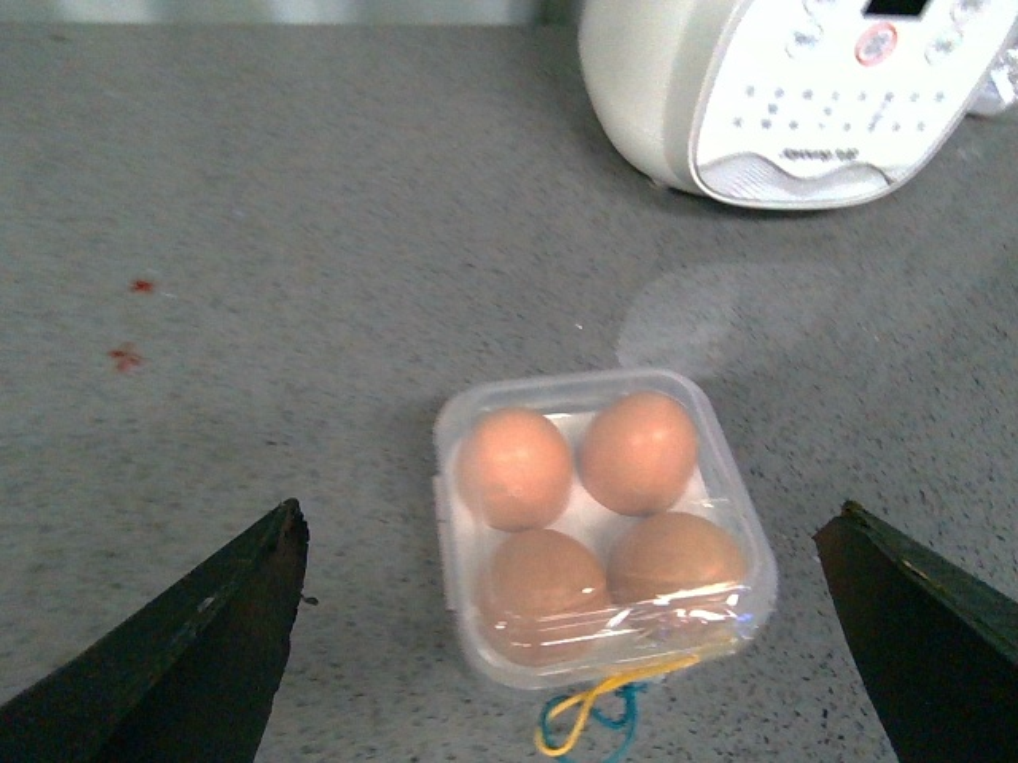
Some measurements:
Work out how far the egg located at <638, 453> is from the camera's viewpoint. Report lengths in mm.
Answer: approximately 217 millimetres
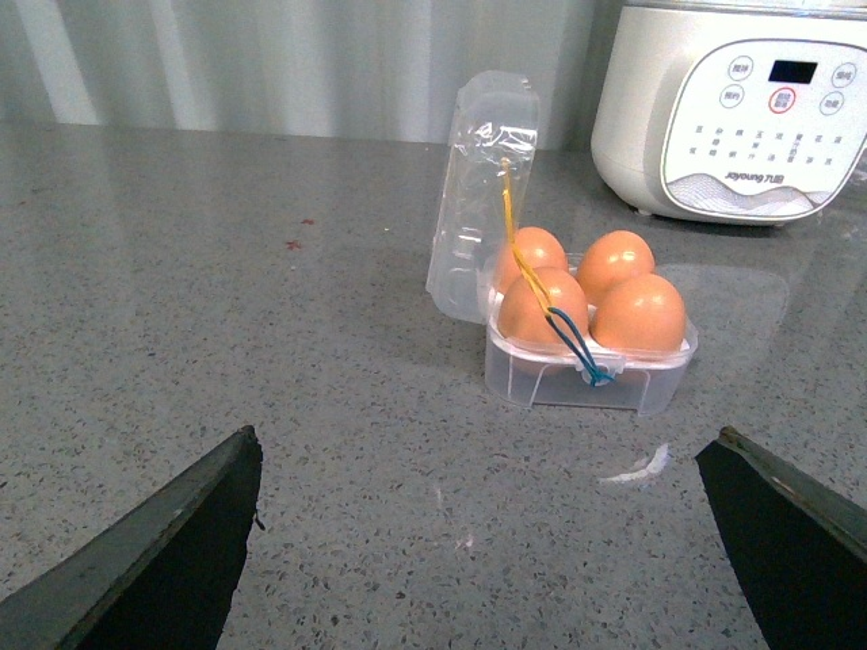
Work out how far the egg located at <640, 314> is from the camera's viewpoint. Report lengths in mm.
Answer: approximately 243 millimetres
